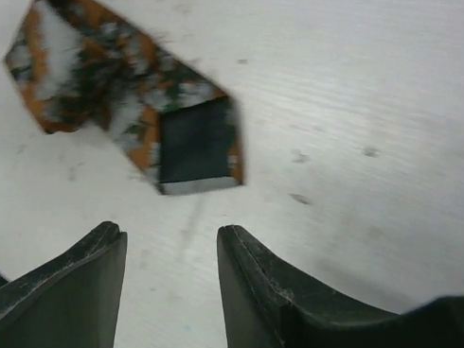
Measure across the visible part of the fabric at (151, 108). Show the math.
Physical span ≈ 16.8 cm
Edge pixels: (15, 37), (242, 156)
Span in pixels = √((242 - 15)² + (156 - 37)²) = 256 px
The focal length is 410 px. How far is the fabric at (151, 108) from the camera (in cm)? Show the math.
Depth = focal length × physical span / span in pixels = 410 × 16.8 / 256 = 26.9 cm
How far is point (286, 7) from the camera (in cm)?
24.5
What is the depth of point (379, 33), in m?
0.220
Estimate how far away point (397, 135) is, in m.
0.213
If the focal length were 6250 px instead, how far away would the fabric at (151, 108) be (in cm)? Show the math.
Depth = focal length × physical span / span in pixels = 6250 × 16.8 / 256 = 410.2 cm
